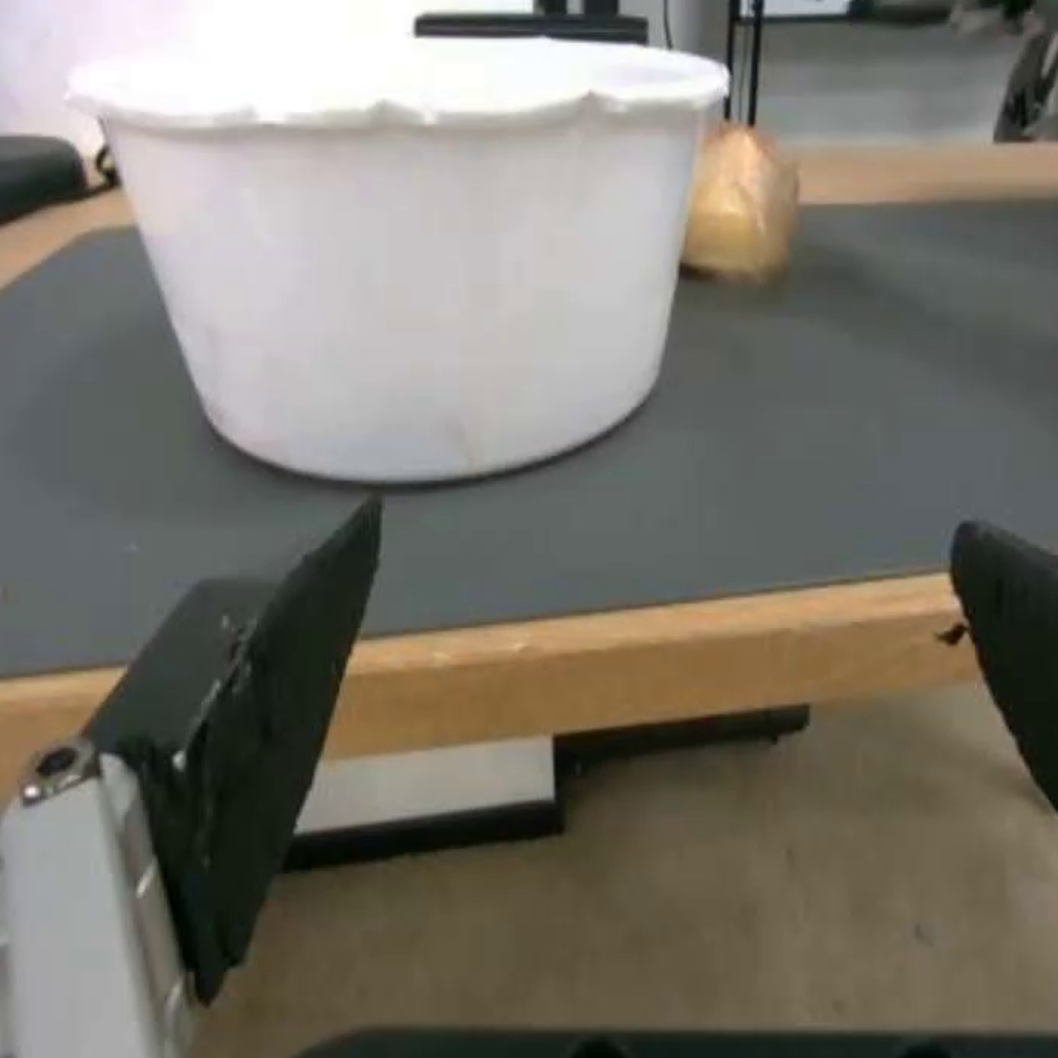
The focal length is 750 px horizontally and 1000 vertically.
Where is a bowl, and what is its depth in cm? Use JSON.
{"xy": [406, 249], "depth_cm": 20.8}
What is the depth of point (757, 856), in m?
1.138
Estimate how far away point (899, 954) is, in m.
1.026
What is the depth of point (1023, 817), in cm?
119.6
